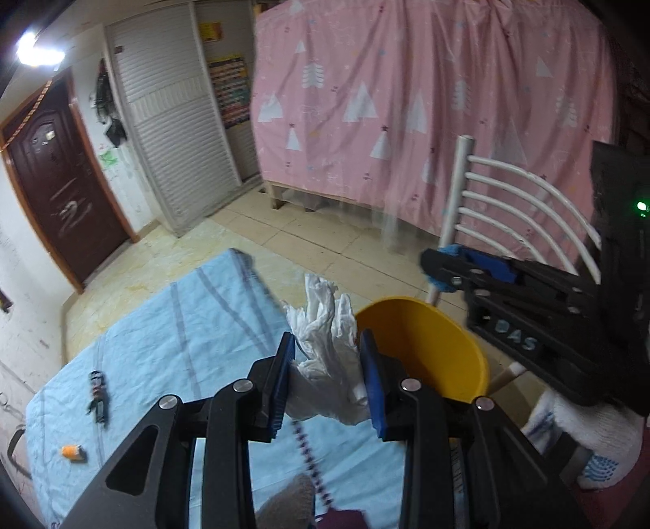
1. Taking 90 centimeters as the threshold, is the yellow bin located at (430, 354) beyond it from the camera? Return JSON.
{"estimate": false}
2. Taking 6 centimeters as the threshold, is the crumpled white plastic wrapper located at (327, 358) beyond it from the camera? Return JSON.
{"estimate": true}
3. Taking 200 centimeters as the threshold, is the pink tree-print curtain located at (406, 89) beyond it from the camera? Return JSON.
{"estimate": false}
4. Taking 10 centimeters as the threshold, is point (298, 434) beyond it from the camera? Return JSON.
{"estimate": true}
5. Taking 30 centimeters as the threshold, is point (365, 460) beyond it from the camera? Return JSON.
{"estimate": false}
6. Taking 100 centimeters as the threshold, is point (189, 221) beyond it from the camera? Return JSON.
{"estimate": true}
